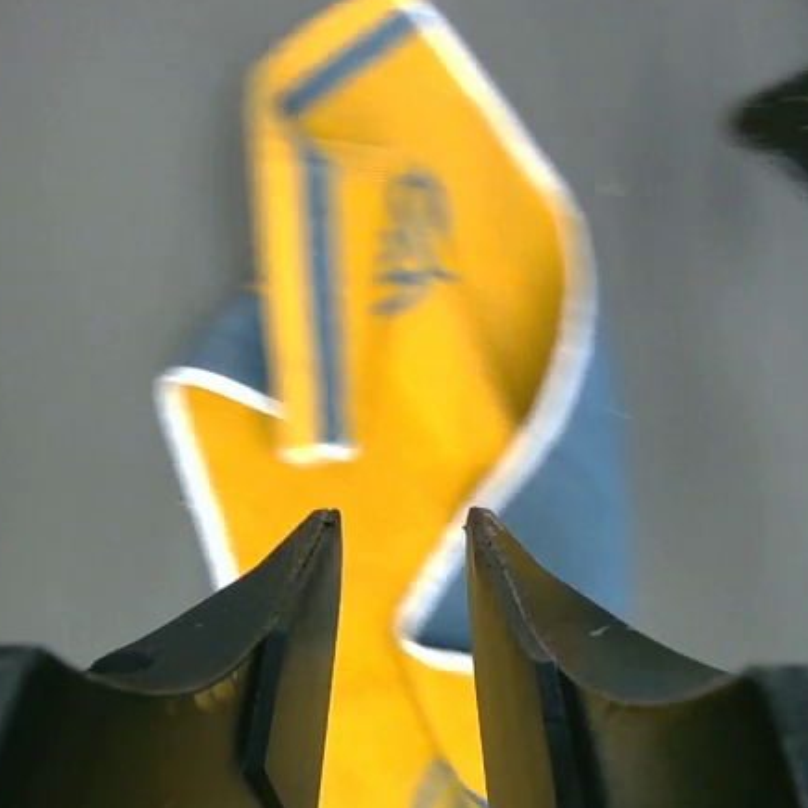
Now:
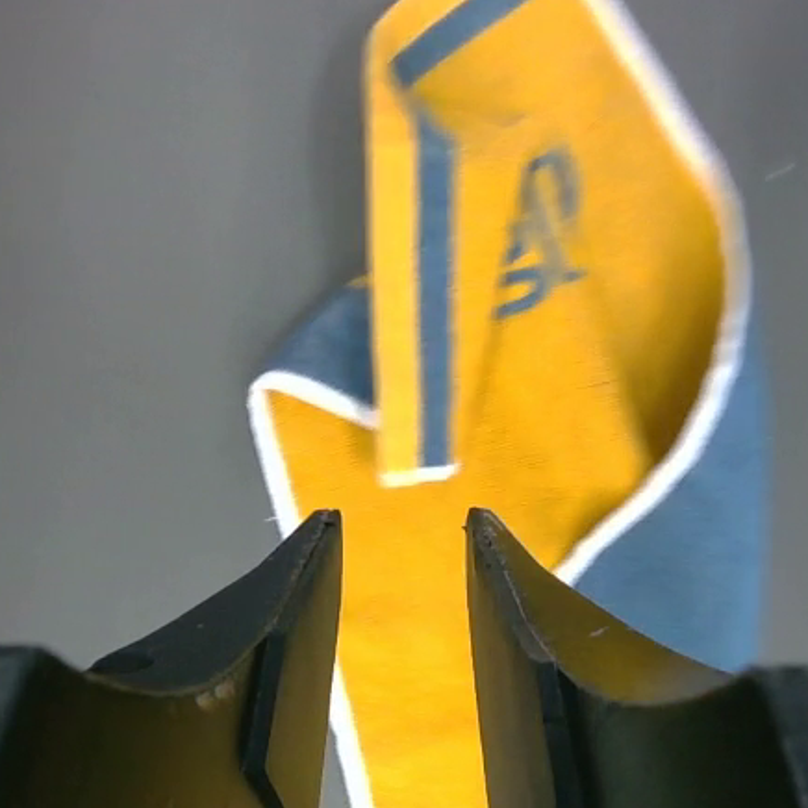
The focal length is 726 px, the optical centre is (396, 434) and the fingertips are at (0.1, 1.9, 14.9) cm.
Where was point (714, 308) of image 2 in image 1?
[557, 296]
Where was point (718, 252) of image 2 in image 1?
[558, 252]
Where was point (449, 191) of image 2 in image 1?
[333, 205]
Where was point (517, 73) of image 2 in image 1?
[384, 107]
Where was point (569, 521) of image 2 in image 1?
[453, 489]
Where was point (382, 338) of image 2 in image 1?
[283, 335]
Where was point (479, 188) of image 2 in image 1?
[354, 200]
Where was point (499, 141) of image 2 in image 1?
[371, 163]
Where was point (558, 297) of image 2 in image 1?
[431, 294]
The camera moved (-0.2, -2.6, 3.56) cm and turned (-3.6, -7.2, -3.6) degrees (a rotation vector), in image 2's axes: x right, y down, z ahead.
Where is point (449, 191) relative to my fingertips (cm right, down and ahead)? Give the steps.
Match in image 1: (333, 205)
Lens distortion: small
With the camera's turn undone = (333, 205) rotated by (3.6, 7.2, 3.6) degrees = (440, 153)
Disparity in y = 153 − 191 = -38 px
Pixels from centre = 153 − 434 = -281 px
Depth = (focal length × move down − pixels from centre × move ahead) ÷ disparity = (726 × (-2.6) − (-281) × 3.56) ÷ (-38) = (-1887.6 − (-1000.36)) ÷ (-38) = -887.24 ÷ (-38) = 23.3 cm
Right of the camera = (x − centre x) × depth ÷ focal length = (449 − 396) × 23.3 ÷ 726 = 1.7 cm
Down from the camera = (y − centre y) × depth ÷ focal length = (191 − 434) × 23.3 ÷ 726 = -7.8 cm
Offset = (right, down, depth) − fingertips = (1.7, -7.8, 23.3) − (0.1, 1.9, 14.9) = (1.6, -9.7, 8.4) cm
Is that point where the fingertips would close? no
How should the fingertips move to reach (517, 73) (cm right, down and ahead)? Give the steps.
Match in image 1: (384, 107)
Lens distortion: small, but the parallax is too slight for a reliable depth
Depth by eye ≈ 26.2 cm
Right of the camera ≈ 4.4 cm
Down from the camera ≈ -13.2 cm
Offset = (right, down, depth) − fingertips = (4.4, -13.2, 26.2) − (0.1, 1.9, 14.9) = (4.3, -15.1, 11.3) cm
Is that point where the fingertips would close? no
